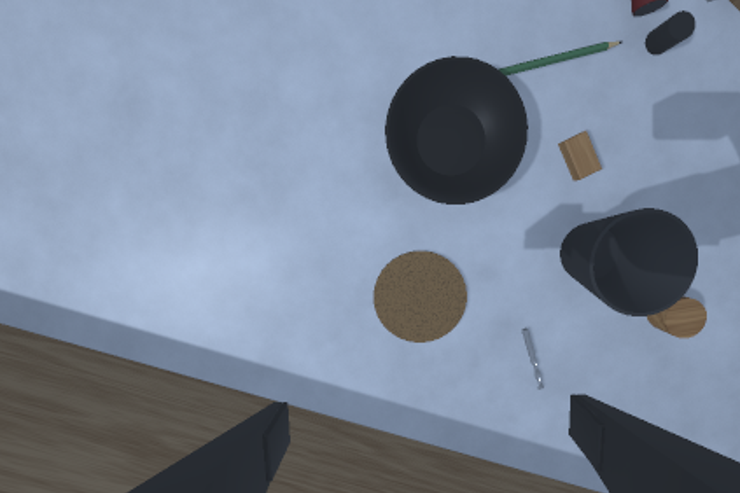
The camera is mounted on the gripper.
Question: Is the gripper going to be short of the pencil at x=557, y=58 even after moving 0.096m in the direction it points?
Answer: yes

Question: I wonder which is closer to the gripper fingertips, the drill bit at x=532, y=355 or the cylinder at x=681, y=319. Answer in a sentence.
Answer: Among the drill bit at x=532, y=355 and the cylinder at x=681, y=319, the end effector's fingertips are closer to the drill bit.

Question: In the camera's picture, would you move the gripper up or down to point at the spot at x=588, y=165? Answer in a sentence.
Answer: Aiming the end effector at the spot at x=588, y=165 requires, in the camera image, a move up.

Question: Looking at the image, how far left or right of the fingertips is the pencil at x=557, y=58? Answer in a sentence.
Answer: The arm's lateral step to align the jaws with the pencil at x=557, y=58 is 0.135m right.

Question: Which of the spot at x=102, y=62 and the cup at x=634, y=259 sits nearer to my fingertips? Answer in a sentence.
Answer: Of the cup at x=634, y=259 and the spot at x=102, y=62, the fingertips are closer to the cup at x=634, y=259.

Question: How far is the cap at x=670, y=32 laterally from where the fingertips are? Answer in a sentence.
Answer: I need to move sideways to line up with the cap at x=670, y=32, and the move is 0.223m right.

